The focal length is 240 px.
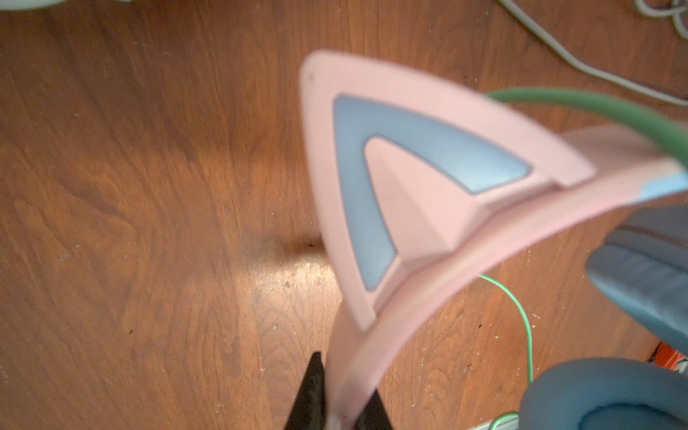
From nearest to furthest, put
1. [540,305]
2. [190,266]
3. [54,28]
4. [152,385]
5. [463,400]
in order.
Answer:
1. [54,28]
2. [190,266]
3. [152,385]
4. [540,305]
5. [463,400]

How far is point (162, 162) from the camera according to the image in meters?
0.134

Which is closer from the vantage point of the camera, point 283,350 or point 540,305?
point 283,350

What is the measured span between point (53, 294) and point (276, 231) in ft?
0.431

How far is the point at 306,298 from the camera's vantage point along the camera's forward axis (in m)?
0.190

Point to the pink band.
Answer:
[428, 283]

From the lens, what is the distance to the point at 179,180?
139mm

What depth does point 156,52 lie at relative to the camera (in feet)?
0.389

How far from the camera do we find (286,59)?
13.4 centimetres

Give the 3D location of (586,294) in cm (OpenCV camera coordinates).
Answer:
(31.6, 8.6, 30.6)

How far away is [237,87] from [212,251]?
9.5 centimetres

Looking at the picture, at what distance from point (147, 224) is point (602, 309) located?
0.523 metres

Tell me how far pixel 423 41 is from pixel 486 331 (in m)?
0.278

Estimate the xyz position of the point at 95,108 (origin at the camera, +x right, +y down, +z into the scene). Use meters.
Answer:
(-0.120, -0.053, 0.119)

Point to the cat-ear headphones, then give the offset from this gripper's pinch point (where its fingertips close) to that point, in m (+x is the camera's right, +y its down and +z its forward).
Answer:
(428, 230), offset (0.022, -0.049, -0.036)

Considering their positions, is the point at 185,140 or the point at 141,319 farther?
the point at 141,319

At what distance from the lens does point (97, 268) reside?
143mm

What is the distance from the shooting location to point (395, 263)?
2.44 inches

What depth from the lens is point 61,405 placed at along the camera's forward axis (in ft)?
0.540
